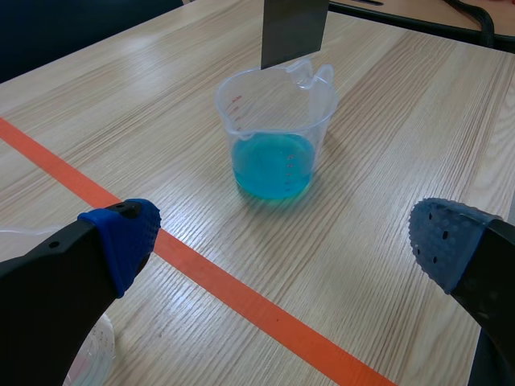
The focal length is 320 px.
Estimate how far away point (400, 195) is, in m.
0.285
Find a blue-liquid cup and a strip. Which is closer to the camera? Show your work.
Blue-liquid cup: at (276, 110), depth ~ 29.1 cm
Strip: at (299, 338), depth ~ 20.8 cm
Compare the depths: 20.8 < 29.1
Answer: strip
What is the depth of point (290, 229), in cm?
26.3
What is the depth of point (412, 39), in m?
0.486
